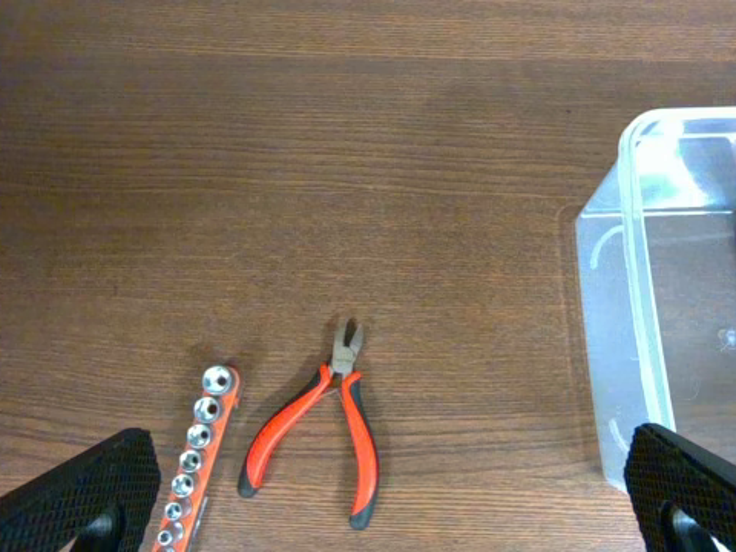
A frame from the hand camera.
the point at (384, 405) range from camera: 11.3 inches
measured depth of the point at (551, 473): 10.6 inches
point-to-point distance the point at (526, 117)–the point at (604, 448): 8.4 inches
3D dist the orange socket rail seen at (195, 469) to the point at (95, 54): 11.8 inches
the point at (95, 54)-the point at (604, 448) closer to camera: The point at (604, 448)
